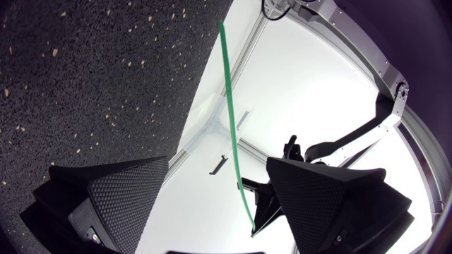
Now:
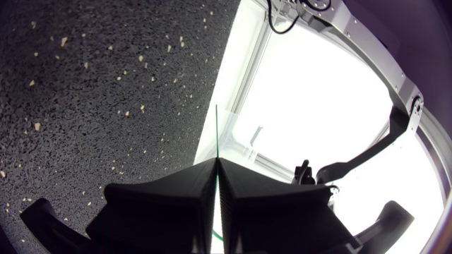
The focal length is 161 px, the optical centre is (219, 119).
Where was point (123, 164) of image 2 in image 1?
[117, 116]
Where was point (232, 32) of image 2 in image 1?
[228, 16]
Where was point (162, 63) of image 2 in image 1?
[166, 27]
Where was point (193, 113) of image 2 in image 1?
[185, 83]
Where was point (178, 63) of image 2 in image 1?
[178, 31]
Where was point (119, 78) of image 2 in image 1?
[129, 30]
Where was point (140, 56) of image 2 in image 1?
[150, 17]
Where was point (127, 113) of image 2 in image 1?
[129, 63]
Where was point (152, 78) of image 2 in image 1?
[155, 38]
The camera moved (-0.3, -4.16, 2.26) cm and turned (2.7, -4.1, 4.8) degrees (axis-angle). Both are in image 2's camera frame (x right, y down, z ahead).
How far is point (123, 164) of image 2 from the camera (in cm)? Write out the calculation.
In image 1: (117, 116)
Lens distortion: too large to triangulate
Depth by eye ≈ 17.0 cm
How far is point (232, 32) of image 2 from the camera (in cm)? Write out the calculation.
In image 1: (228, 16)
Lens distortion: too large to triangulate
Depth by eye ≈ 31.3 cm
